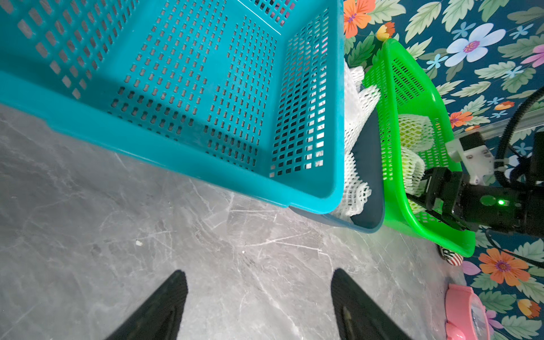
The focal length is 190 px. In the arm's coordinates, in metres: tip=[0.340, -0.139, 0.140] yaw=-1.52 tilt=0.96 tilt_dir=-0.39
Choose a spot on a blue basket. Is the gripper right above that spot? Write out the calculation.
Blue basket: pixel (214, 77)
Where the gripper would land: (198, 263)
Offset right in the picture ≈ -0.008 m, after correcting for the viewing angle (in raw pixels, the point is right of the landing spot)
Offset up in the picture ≈ 0.217 m
Picture right, in the arm's axes = (cos(yaw), sin(yaw)) = (cos(-1.52), sin(-1.52)) = (0.051, -0.999)
Picture up, in the arm's axes = (-sin(yaw), cos(yaw)) = (0.999, 0.051)
Move = offset right * picture right + offset up * picture up = -0.008 * (0.051, -0.999) + 0.217 * (0.999, 0.051) = (0.216, 0.019) m
New position = tip + move = (0.340, -0.139) + (0.216, 0.019) = (0.556, -0.120) m
Length of the move = sqrt(0.216^2 + 0.019^2) = 0.217 m
Lined up (within 0.02 m)? 0.217 >= 0.02, so no
